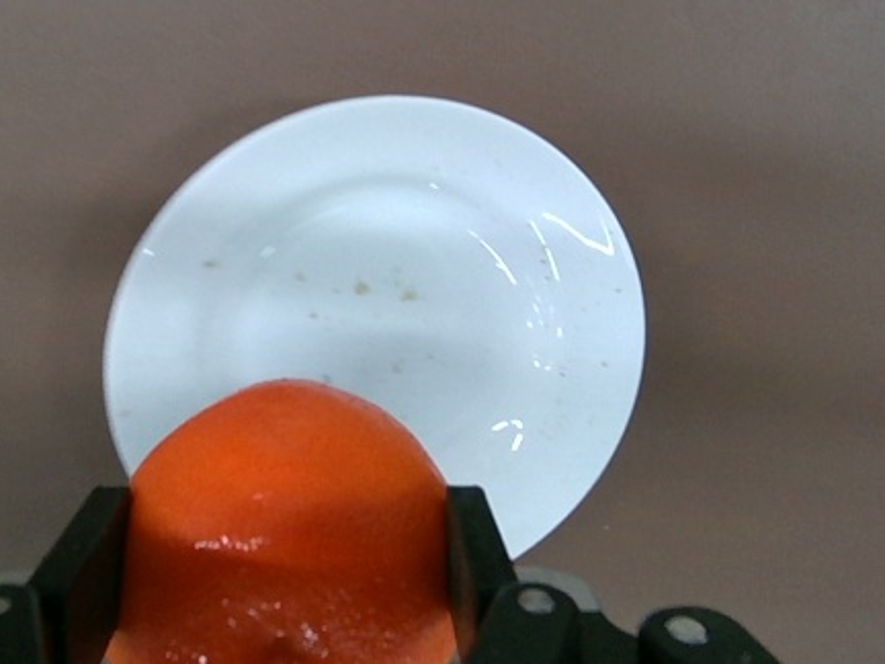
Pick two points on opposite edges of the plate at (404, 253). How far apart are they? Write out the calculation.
Actual span ~ 22.2 cm
Opposite edges: (134, 252), (641, 363)
Apparent span = sqrt((641 - 134)**2 + (363 - 252)**2) = 519 px
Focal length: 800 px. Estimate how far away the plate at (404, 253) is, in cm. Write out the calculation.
Depth = focal length * actual span / apparent span = 800 * 22.2 / 519 = 34.2 cm
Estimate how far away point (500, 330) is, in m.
0.363
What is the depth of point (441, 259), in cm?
35.3
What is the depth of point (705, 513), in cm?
41.4
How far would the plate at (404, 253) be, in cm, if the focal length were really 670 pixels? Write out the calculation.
Depth = focal length * actual span / apparent span = 670 * 22.2 / 519 = 28.7 cm
